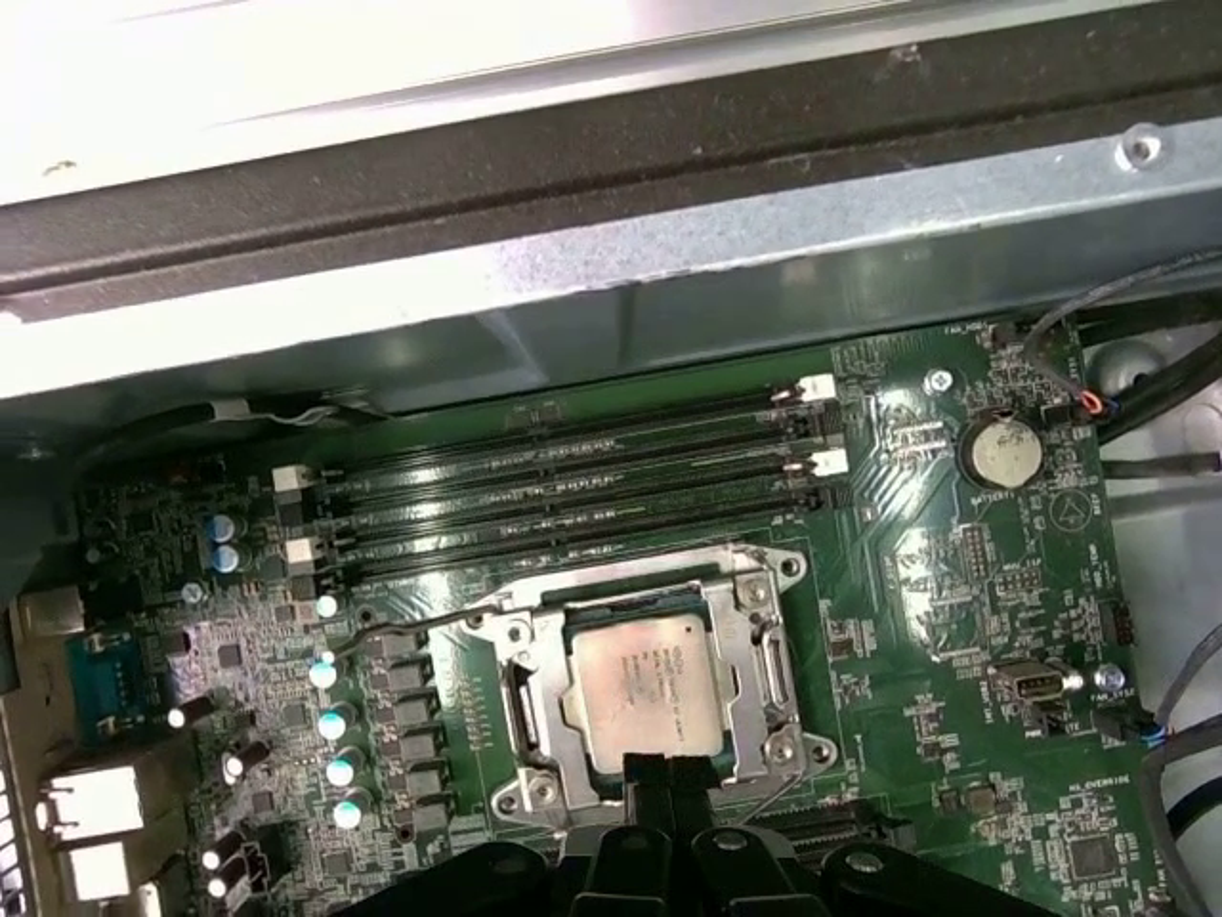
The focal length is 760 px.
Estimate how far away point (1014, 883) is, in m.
0.221
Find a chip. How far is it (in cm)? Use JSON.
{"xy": [1093, 854], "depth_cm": 22.1}
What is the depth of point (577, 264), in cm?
7.5
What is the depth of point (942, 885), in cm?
8.9
